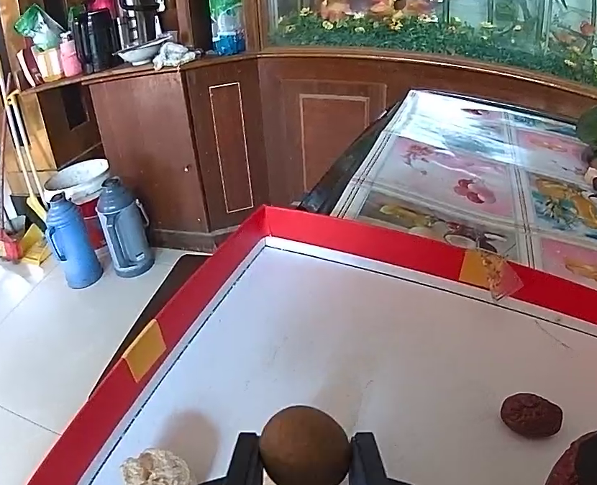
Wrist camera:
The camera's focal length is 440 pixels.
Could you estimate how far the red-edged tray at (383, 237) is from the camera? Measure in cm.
Maybe 24.4 cm.
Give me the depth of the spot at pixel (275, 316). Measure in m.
The spot at pixel (275, 316) sits about 0.219 m away.
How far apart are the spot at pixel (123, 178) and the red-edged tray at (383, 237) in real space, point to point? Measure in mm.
The distance is about 1494 mm.
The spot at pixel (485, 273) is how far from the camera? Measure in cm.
Roughly 22.2 cm.
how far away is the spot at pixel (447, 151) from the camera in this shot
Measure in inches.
17.3 in, roughly.
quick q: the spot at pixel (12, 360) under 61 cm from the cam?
no
